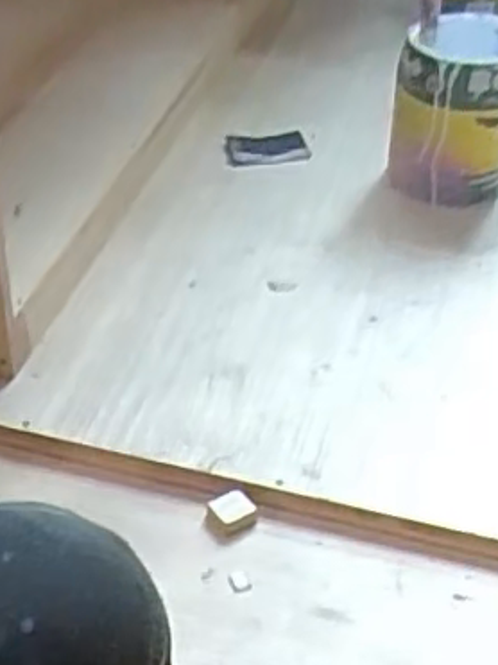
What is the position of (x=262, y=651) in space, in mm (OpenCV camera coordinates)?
(12, 270, 853)

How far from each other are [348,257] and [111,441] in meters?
0.38

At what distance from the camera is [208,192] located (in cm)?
132.1

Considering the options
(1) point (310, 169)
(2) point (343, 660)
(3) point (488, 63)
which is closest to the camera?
(2) point (343, 660)

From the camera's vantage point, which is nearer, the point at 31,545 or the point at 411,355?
the point at 31,545

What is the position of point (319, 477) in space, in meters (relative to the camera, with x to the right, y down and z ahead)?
(0.067, 0.138, 0.970)

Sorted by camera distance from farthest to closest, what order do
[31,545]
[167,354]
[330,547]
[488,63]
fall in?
[488,63] > [167,354] > [330,547] > [31,545]

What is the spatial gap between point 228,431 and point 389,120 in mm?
493

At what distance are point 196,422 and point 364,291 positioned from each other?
0.28 m

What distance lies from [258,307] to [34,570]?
73.8 cm

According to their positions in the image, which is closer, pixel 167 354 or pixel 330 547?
pixel 330 547

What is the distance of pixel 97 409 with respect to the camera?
1.03 m

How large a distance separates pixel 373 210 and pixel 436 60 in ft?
0.62

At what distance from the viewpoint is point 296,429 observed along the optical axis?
1.00m

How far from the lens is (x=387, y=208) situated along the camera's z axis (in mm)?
1312

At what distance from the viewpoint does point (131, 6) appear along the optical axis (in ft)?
3.86

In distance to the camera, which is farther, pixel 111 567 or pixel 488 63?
pixel 488 63

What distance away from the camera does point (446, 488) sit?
0.98m

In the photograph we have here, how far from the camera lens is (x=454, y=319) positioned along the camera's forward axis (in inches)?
46.15

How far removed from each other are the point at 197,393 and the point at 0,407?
203 mm

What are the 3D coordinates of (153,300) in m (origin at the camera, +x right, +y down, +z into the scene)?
(-0.107, -0.034, 1.158)

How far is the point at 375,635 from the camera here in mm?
872

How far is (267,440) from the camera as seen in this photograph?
99.5 centimetres
